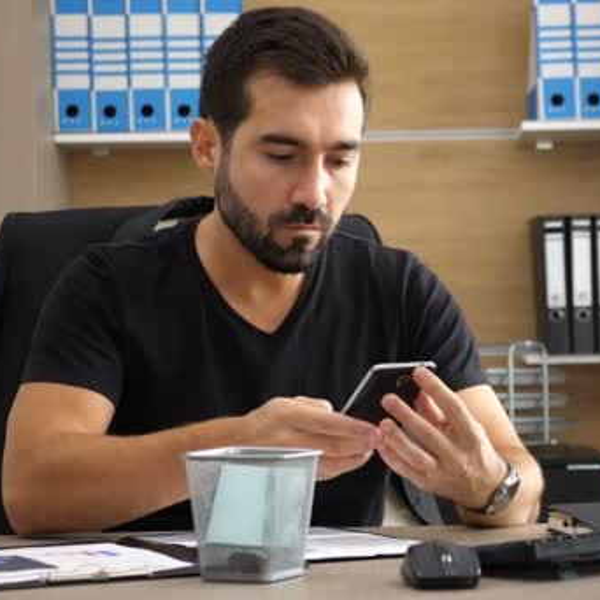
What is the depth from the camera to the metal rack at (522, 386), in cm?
376.4
